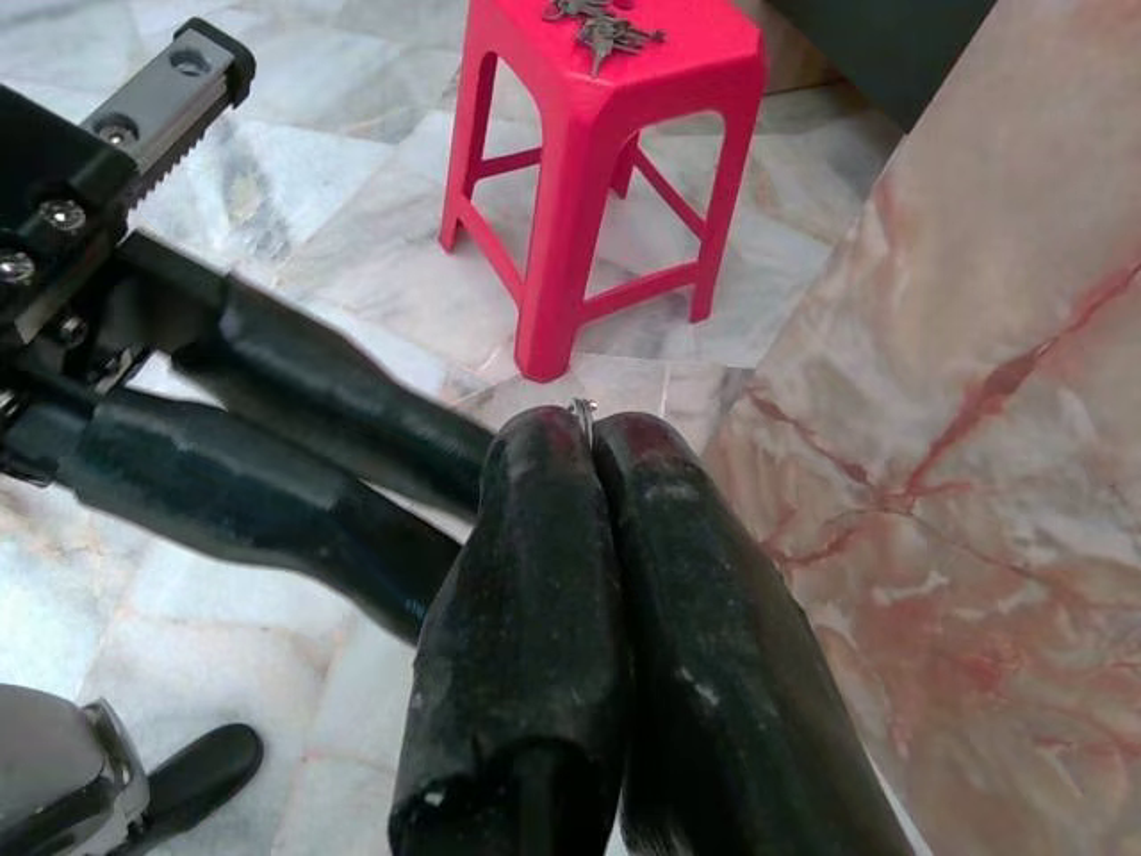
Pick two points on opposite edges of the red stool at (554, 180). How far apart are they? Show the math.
Physical span ≈ 39.2 cm
Edge pixels: (450, 167), (733, 203)
Apparent span = √((733 - 450)² + (203 - 167)²) = 285 px
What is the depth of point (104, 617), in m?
0.78
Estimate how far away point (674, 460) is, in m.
0.08
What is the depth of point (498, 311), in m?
1.07
